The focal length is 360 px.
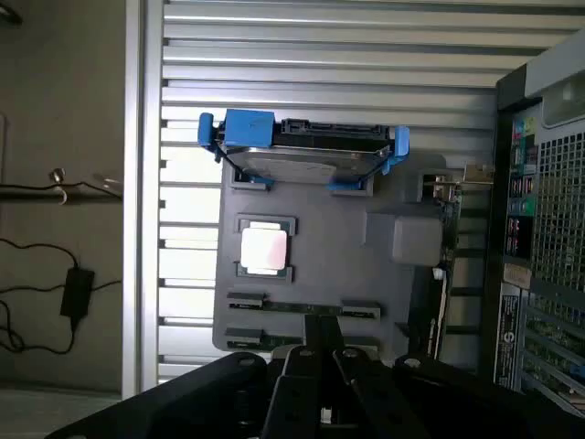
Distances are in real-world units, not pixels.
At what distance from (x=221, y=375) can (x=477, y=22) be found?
1.308 ft

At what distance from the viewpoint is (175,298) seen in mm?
365

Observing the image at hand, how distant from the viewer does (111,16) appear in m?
1.172

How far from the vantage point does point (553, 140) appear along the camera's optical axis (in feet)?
0.913

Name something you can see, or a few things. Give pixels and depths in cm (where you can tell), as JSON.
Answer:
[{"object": "grey holder tray", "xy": [338, 248], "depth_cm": 35.1}, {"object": "square processor", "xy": [265, 250], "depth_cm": 33.9}, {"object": "ram", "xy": [302, 308]}]

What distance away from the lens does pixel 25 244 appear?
1201 millimetres

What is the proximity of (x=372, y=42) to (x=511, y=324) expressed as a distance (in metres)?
0.303

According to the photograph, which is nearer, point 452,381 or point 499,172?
point 452,381

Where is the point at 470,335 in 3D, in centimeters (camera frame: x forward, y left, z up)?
(36.0, -18.0, -11.2)

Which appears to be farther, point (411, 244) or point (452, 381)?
point (411, 244)

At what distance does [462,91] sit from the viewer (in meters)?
0.350

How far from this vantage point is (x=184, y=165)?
1.181 ft

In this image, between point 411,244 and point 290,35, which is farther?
point 290,35

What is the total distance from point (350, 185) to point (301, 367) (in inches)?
9.41

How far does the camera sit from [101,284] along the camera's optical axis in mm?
1194

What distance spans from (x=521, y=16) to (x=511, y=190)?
172 millimetres

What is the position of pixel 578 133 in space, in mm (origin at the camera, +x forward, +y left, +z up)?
(254, -205, 64)

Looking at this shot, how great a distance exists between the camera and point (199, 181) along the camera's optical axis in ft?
1.181
